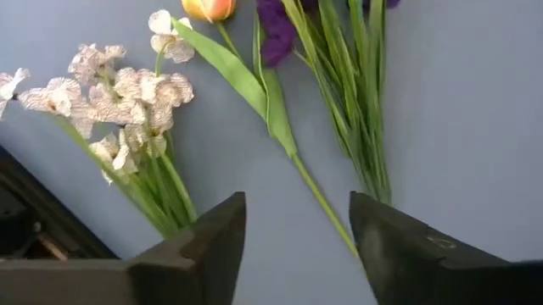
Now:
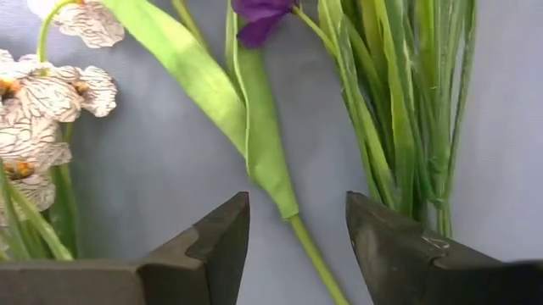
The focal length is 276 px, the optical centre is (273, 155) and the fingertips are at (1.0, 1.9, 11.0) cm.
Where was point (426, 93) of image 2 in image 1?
[363, 87]
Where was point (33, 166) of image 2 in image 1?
[160, 130]
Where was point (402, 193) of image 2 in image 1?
[354, 139]
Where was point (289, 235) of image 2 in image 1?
[292, 165]
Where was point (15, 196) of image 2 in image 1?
[154, 145]
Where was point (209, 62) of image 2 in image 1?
[246, 71]
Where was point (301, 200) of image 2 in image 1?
[298, 144]
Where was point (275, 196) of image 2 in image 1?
[283, 143]
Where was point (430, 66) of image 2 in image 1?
[363, 72]
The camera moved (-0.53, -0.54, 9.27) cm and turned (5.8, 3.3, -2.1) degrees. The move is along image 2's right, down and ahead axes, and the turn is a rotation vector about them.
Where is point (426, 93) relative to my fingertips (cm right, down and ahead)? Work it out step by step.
Match in image 1: (363, 87)
Lens distortion: small
With the camera's turn undone = (363, 87) rotated by (-5.8, -3.3, 2.1) degrees = (346, 120)
Parallax in x = 346 − 426 = -80 px
Pixels from centre = 346 − 273 = 73 px
Depth = (focal length × move right − pixels from centre × move ahead) ÷ parallax = (276 × (-0.53) − 73 × 9.27) ÷ (-80) = (-146.28 − 676.71) ÷ (-80) = -822.99 ÷ (-80) = 10.3 cm
Right of the camera = (x − centre x) × depth ÷ focal length = (426 − 273) × 10.3 ÷ 276 = 5.7 cm
Down from the camera = (y − centre y) × depth ÷ focal length = (93 − 155) × 10.3 ÷ 276 = -2.3 cm
Offset = (right, down, depth) − fingertips = (5.7, -2.3, 10.3) − (1.0, 1.9, 11.0) = (4.7, -4.2, -0.7) cm
If I closed now, would that point be between the fingertips? no
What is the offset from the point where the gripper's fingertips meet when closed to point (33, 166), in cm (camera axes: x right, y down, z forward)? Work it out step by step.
Match in image 1: (160, 130)
Lens distortion: small
With the camera's turn undone = (160, 130) rotated by (-5.8, -3.3, 2.1) degrees = (142, 153)
Parallax in x = 142 − 33 = 109 px
Pixels from centre = 142 − 273 = -131 px
Depth = (focal length × move right − pixels from centre × move ahead) ÷ parallax = (276 × (-0.53) − (-131) × 9.27) ÷ 109 = (-146.28 − (-1214.37)) ÷ 109 = 1068.09 ÷ 109 = 9.8 cm
Right of the camera = (x − centre x) × depth ÷ focal length = (33 − 273) × 9.8 ÷ 276 = -8.5 cm
Down from the camera = (y − centre y) × depth ÷ focal length = (166 − 155) × 9.8 ÷ 276 = 0.4 cm
Offset = (right, down, depth) − fingertips = (-8.5, 0.4, 9.8) − (1.0, 1.9, 11.0) = (-9.5, -1.5, -1.2) cm
If I closed now, would that point be between the fingertips? no
